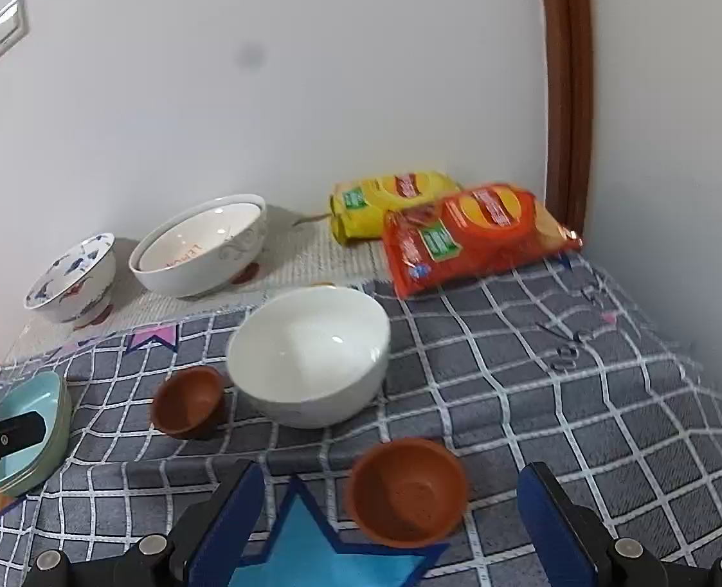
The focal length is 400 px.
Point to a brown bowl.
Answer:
(188, 401)

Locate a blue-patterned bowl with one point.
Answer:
(71, 278)

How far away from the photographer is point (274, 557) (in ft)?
0.67

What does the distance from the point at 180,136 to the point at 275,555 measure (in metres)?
0.55

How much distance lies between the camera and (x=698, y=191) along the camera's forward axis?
305 mm

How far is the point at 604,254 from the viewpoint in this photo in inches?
20.93

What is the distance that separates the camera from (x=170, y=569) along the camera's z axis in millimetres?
58

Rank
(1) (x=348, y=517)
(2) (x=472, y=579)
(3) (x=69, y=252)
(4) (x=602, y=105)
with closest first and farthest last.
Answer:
(2) (x=472, y=579), (1) (x=348, y=517), (4) (x=602, y=105), (3) (x=69, y=252)

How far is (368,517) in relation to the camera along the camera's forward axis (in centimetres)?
20.2

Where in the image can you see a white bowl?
(310, 352)

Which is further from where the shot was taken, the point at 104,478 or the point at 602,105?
the point at 602,105

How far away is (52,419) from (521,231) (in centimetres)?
53.8

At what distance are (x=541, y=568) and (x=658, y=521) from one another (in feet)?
0.28

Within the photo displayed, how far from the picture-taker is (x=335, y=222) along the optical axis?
482 mm

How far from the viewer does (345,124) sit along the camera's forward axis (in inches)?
21.11

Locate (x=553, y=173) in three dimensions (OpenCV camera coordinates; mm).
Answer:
(303, -206, 569)

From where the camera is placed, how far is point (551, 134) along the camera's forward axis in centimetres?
54.2

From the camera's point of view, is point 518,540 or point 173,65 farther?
point 173,65

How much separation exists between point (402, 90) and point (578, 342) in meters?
0.42

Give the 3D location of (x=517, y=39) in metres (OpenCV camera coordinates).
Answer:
(0.216, -0.390, 0.469)
